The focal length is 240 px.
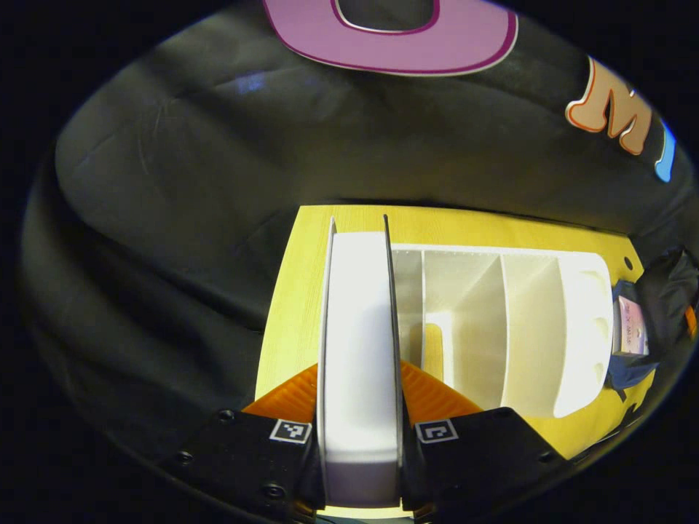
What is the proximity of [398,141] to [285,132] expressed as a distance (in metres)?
0.146

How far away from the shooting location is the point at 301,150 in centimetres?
28.0

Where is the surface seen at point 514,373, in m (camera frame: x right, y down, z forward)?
(0.206, 0.160, 0.207)

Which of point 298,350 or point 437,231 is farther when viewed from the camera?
point 437,231

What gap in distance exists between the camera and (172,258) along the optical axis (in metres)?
0.340

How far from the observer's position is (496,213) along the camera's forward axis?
399 millimetres

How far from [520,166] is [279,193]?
15.31 inches

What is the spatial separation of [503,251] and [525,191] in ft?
0.811

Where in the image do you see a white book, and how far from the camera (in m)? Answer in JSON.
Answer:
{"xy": [357, 342], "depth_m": 0.108}

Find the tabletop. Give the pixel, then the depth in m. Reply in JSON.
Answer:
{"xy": [294, 306], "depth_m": 0.318}

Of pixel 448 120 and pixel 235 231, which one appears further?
pixel 235 231

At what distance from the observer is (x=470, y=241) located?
1.225 ft

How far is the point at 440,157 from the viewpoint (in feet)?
0.899

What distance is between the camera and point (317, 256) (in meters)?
0.361

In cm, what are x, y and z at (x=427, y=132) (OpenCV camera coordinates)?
(9.4, -18.4, 23.8)

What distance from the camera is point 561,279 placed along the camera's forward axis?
0.525 feet

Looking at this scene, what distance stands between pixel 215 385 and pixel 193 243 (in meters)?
0.330

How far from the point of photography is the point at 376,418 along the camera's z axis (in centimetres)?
8.1

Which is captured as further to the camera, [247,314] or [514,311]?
[247,314]
